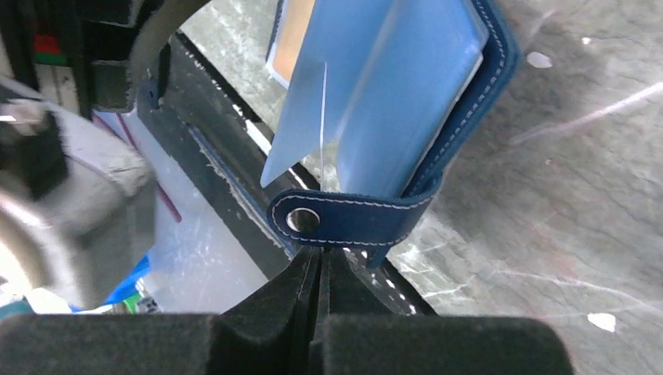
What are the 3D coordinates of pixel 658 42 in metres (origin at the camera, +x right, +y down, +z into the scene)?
(0.098, -0.043, 0.118)

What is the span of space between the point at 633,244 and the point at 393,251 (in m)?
0.116

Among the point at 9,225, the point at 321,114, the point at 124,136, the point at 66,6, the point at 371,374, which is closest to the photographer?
the point at 371,374

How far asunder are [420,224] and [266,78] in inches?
5.23

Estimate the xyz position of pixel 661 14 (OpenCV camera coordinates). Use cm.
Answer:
(9.6, -5.1, 11.6)

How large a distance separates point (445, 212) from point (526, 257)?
0.135ft

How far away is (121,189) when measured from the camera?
7.7cm

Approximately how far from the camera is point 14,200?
66 millimetres

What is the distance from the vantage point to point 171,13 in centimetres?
14.0

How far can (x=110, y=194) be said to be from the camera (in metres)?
0.076

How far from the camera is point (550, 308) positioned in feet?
0.566

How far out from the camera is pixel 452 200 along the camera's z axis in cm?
18.9

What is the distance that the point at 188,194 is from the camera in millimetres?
397

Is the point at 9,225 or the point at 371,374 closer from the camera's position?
the point at 371,374

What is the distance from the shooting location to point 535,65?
0.473 ft

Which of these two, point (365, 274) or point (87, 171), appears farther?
point (365, 274)

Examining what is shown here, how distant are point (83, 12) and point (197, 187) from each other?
0.290m

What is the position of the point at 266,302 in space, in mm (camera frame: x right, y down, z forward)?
(-14, 24, 85)

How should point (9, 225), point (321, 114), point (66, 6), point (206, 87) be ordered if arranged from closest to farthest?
point (9, 225), point (66, 6), point (321, 114), point (206, 87)

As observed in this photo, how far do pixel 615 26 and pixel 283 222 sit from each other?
119 mm

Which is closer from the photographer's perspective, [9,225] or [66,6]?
[9,225]

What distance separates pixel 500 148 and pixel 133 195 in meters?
0.138

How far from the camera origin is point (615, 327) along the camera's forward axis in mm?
155
